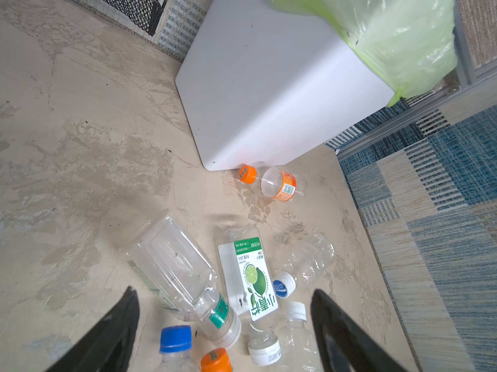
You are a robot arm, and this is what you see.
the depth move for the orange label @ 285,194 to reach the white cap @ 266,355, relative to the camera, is closer
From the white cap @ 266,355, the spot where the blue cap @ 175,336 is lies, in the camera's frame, 10 cm left, 6 cm up and 6 cm back.
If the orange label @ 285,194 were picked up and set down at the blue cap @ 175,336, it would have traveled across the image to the left.
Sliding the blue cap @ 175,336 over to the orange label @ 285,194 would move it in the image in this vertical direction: up.
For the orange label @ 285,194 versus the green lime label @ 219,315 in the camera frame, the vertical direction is up.
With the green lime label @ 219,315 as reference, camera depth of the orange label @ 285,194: farther.
